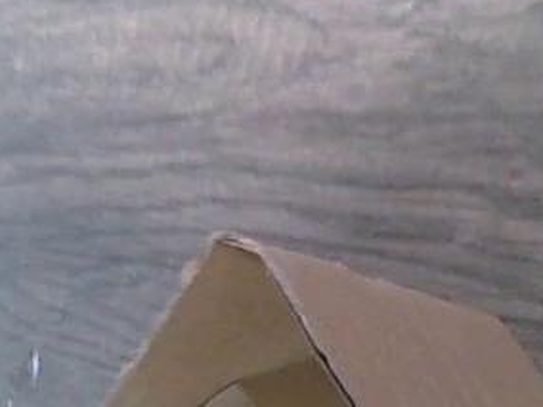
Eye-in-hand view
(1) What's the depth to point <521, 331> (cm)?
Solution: 17 centimetres
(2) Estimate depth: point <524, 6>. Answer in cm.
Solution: 19 centimetres
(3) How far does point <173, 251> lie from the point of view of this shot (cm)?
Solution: 24 centimetres
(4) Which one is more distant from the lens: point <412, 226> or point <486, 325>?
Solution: point <412, 226>
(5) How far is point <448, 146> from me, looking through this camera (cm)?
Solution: 19 centimetres
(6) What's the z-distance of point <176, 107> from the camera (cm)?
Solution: 25 centimetres
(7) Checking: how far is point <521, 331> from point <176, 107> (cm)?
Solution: 14 centimetres
